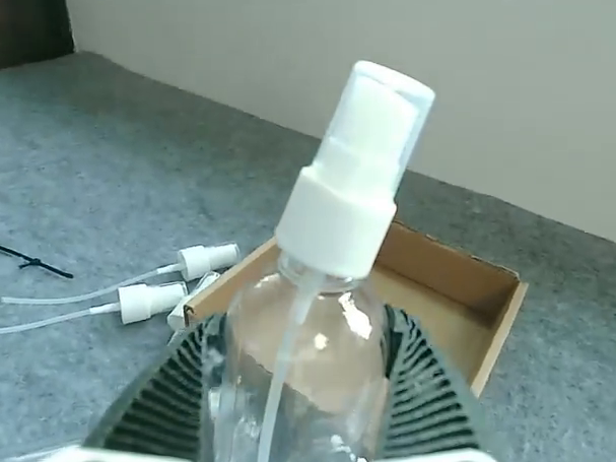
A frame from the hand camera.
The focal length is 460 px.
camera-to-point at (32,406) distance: 9.6 in
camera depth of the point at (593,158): 15.3 in
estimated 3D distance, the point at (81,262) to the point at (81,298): 1.5 in
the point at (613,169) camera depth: 15.1 in
